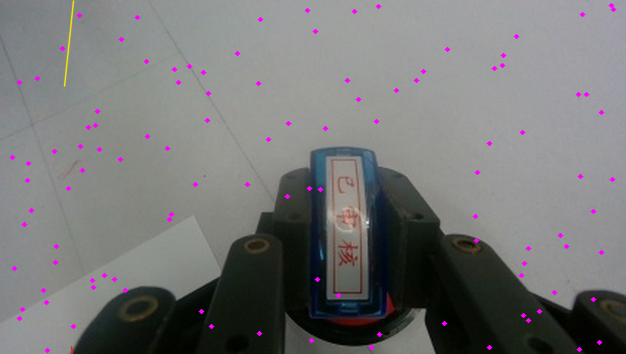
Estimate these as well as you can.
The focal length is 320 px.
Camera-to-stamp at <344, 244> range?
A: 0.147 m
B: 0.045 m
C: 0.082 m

C

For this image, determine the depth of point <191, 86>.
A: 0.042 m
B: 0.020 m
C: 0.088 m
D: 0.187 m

D

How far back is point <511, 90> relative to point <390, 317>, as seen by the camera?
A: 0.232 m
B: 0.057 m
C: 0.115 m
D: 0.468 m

B

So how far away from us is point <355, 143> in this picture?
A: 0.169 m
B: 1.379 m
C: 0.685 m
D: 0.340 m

A

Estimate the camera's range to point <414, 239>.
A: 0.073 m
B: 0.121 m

A

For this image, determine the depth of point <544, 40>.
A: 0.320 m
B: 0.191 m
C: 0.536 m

B

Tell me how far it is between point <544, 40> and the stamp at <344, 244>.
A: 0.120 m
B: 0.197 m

B

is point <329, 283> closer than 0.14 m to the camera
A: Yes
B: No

A

